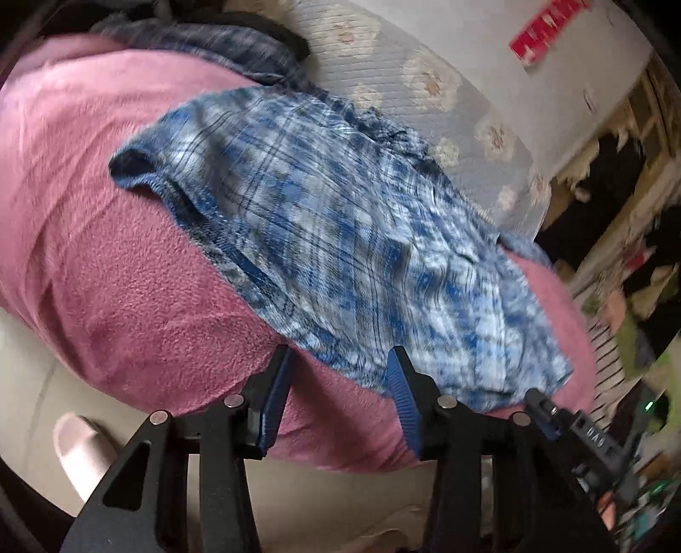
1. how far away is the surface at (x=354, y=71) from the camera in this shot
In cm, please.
54.3 cm
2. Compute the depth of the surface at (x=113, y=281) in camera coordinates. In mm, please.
83 mm
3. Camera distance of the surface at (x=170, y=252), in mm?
97 mm
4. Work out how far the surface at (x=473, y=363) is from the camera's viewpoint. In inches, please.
7.1 in
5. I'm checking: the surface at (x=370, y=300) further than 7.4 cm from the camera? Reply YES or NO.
YES
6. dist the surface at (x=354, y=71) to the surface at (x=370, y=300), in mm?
704 mm
